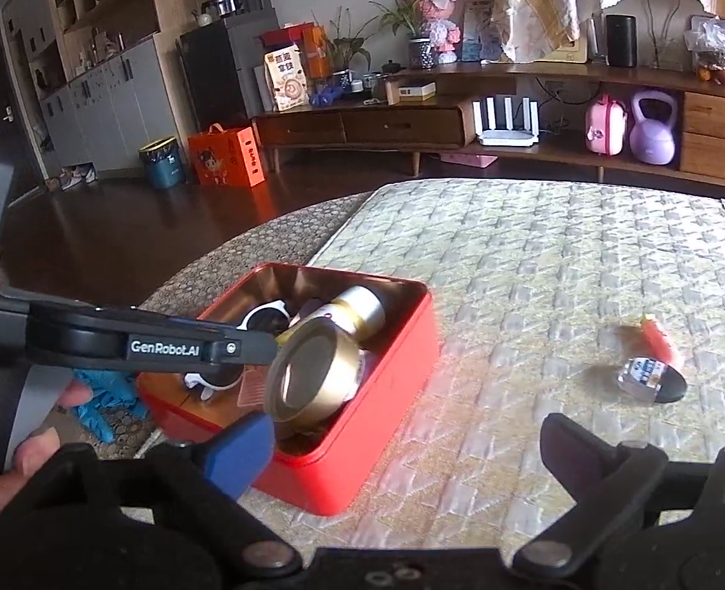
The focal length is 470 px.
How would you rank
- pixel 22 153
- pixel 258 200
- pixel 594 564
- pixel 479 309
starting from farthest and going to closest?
pixel 22 153 → pixel 258 200 → pixel 479 309 → pixel 594 564

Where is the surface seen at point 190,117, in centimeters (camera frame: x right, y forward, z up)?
(-108.8, 266.3, 110.0)

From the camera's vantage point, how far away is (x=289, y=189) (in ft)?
7.203

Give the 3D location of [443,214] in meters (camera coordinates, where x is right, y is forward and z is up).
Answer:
(0.101, 0.586, 0.102)

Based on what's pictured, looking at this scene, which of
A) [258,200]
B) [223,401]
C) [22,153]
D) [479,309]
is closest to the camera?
[223,401]

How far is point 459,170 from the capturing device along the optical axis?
79.01 inches

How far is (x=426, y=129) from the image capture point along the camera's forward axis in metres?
1.818

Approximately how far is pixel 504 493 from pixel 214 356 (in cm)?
19.0

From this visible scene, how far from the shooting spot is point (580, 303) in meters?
0.399

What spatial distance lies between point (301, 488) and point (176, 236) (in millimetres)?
2019

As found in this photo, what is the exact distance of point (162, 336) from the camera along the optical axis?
0.180m

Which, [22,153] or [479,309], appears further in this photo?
[22,153]

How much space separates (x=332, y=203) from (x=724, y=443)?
60.0cm

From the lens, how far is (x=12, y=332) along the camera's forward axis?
14.0cm

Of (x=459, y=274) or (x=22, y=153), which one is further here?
(x=22, y=153)

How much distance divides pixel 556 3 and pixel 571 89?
15.32 inches

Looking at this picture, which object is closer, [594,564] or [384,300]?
[594,564]

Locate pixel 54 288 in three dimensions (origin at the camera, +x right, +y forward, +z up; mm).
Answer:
(-1549, 1998, 41)

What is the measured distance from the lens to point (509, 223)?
1.796 ft

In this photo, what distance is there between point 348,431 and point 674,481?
21.5 centimetres

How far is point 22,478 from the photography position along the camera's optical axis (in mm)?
158

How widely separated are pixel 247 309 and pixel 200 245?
1610 millimetres

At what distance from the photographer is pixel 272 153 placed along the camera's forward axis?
240.8 cm
